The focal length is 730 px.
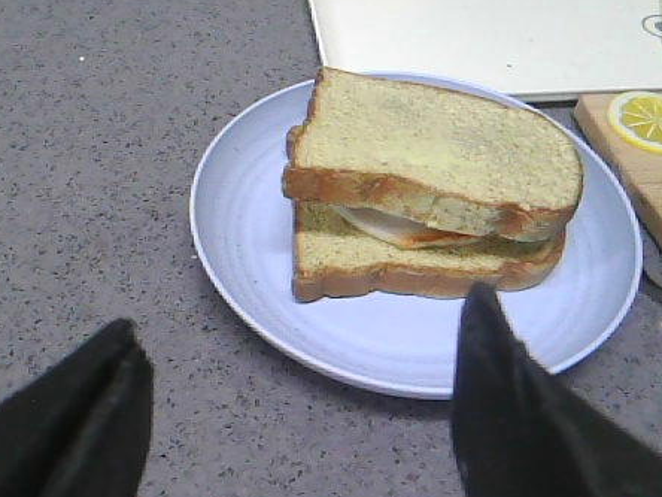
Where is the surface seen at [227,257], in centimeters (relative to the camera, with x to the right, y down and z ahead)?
(-5.1, 0.4, 35.9)

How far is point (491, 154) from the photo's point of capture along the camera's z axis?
36.0 cm

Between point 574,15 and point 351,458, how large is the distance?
41.0cm

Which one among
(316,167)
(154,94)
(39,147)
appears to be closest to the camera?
(316,167)

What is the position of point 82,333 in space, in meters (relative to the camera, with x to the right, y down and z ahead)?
(-0.115, 0.039, 0.342)

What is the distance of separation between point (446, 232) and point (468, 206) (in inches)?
1.18

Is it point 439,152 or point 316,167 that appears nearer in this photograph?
point 316,167

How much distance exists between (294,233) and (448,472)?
131mm

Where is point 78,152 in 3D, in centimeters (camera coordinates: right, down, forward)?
(-14.9, -5.6, 42.7)

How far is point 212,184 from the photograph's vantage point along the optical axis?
1.254 ft

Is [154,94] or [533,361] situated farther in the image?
[154,94]

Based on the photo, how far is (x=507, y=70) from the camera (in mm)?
507

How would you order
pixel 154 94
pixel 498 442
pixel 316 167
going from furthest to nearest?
pixel 154 94
pixel 316 167
pixel 498 442

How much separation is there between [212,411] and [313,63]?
27.5 cm

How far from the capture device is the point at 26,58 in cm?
48.7

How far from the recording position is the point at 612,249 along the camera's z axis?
1.218 ft

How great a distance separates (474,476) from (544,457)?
2.3cm

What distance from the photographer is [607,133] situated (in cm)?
44.0

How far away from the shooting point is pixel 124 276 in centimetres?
36.6

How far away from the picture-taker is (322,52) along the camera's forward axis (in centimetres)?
49.0

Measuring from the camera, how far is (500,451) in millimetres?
101

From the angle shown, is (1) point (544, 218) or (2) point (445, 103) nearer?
(1) point (544, 218)

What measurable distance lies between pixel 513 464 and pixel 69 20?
1.690ft
